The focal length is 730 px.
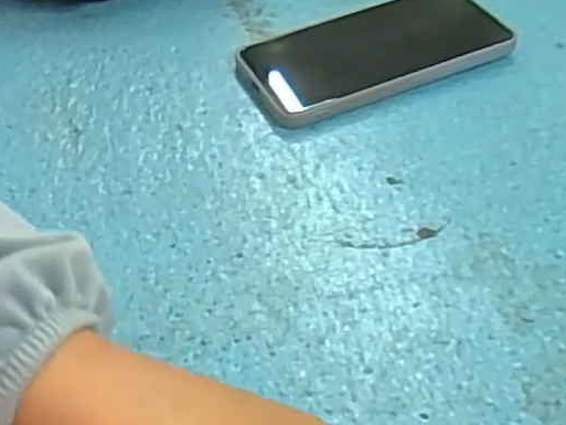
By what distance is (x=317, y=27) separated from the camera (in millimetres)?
472

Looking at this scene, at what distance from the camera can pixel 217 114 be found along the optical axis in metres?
0.435

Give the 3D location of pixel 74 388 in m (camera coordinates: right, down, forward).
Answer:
(-0.062, 0.052, 0.215)

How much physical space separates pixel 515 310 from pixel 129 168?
21.1 centimetres

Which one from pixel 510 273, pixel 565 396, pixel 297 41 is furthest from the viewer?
pixel 297 41

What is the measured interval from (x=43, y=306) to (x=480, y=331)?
19.9cm

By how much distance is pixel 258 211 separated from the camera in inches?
15.08

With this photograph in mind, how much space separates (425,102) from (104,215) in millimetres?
200

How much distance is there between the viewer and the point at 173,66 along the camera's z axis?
0.465 m

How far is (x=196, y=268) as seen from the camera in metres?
0.358

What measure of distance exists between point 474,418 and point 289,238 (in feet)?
0.391

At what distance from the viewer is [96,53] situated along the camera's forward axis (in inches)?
18.64

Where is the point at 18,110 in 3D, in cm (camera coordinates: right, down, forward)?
(-16.3, -6.2, 43.6)

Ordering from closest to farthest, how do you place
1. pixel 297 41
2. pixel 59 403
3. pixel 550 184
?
pixel 59 403, pixel 550 184, pixel 297 41

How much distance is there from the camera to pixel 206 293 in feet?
1.142

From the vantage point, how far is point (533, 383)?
0.321m

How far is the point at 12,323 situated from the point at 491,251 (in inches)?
9.33

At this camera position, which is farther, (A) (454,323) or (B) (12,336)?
(A) (454,323)

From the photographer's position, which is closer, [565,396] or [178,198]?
[565,396]

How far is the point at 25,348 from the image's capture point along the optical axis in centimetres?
21.7

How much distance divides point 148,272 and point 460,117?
20.3cm

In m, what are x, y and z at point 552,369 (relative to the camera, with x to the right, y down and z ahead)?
(0.113, 0.066, 0.326)
